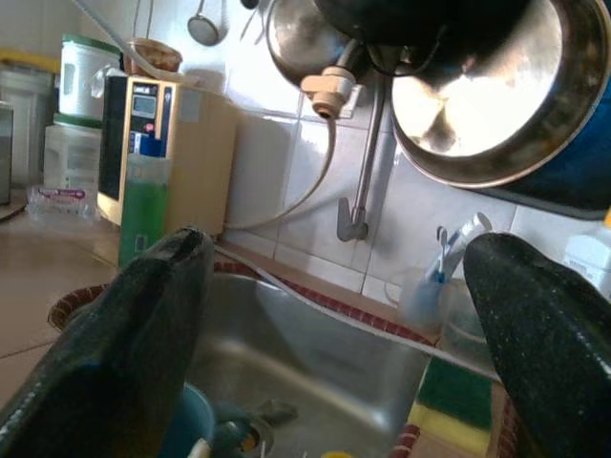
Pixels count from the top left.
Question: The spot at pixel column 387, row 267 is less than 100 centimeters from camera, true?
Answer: Yes

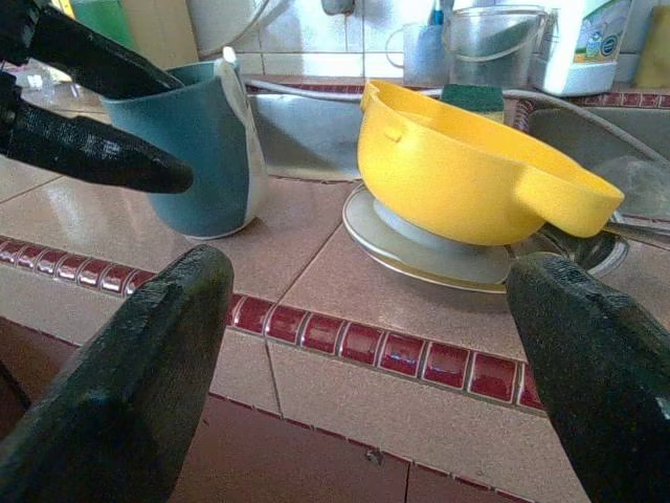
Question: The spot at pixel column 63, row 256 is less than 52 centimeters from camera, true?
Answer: Yes

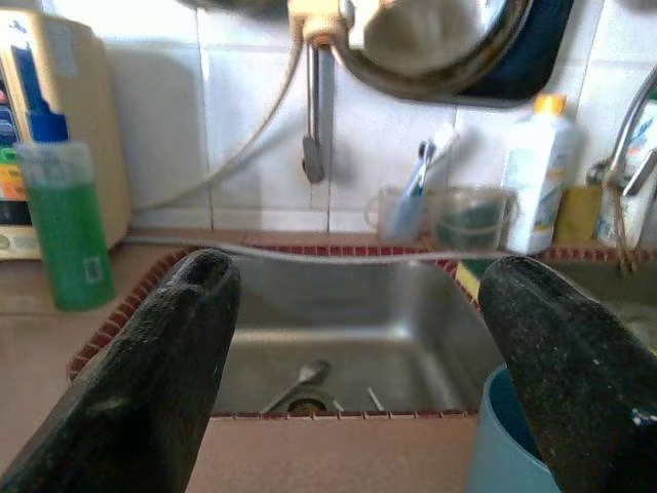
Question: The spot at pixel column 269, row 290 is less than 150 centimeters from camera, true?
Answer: Yes

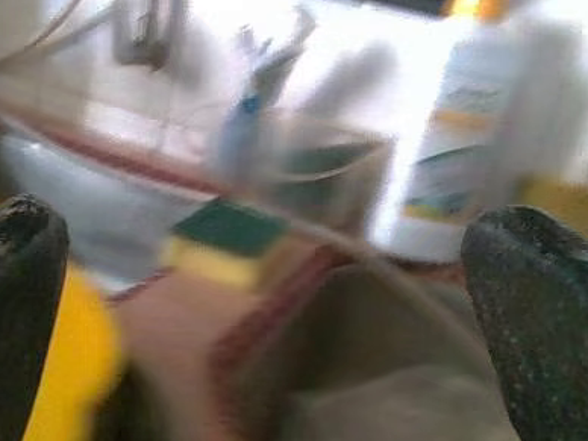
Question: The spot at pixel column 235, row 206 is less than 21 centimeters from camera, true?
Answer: No

